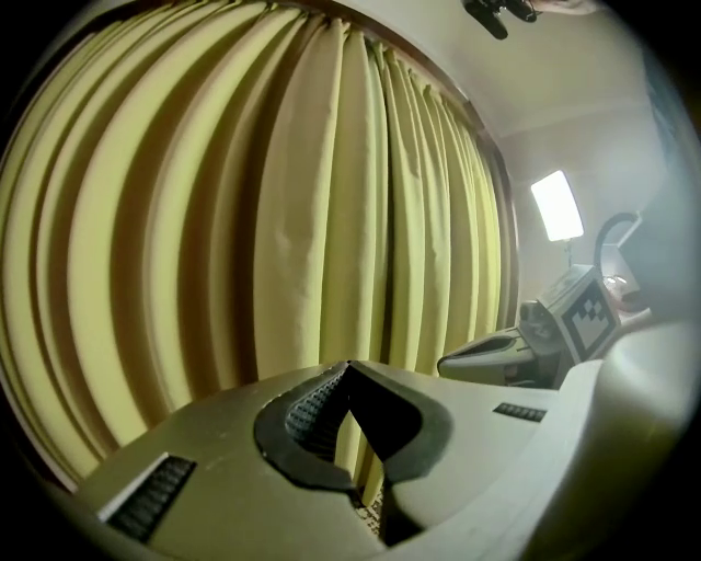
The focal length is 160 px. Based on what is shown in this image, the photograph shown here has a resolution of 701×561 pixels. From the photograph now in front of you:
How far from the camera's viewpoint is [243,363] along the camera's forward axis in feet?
0.86

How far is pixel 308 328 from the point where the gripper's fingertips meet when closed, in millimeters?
149

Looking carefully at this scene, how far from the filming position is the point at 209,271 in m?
0.23

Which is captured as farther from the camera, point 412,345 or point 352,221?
point 412,345

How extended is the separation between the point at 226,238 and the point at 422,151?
2.246ft

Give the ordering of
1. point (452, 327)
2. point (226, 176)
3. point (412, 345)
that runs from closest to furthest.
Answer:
point (226, 176) → point (412, 345) → point (452, 327)

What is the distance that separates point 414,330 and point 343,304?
254mm

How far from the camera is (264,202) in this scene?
23.1cm

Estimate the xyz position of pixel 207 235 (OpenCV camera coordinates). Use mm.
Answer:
(-241, -72, 226)

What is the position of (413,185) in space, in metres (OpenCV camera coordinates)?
(0.201, -0.286, 0.457)

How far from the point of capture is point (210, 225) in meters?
0.23

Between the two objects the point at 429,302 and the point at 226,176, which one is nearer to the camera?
the point at 226,176

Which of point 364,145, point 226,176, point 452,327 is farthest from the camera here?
point 452,327

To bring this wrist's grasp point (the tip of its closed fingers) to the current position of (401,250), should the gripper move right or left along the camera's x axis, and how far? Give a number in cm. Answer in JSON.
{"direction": "right", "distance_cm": 12.9}

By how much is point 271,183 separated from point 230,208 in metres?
0.09

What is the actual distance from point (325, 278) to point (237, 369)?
24.6 centimetres

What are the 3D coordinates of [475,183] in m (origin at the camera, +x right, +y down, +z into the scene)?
(0.795, -0.589, 0.803)

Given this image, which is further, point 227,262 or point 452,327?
point 452,327

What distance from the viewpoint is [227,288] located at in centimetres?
24.9

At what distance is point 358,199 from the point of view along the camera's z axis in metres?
0.29

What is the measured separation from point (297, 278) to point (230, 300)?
0.14 meters

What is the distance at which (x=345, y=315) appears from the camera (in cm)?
28.7

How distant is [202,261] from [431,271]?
0.59 meters

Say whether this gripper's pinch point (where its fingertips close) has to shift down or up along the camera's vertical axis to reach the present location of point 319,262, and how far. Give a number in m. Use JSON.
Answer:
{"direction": "up", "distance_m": 0.076}

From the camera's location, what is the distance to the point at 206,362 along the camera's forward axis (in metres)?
0.23

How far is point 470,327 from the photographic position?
65.7 cm

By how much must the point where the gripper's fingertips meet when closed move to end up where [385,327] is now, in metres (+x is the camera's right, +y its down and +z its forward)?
(0.090, 0.084, 0.326)
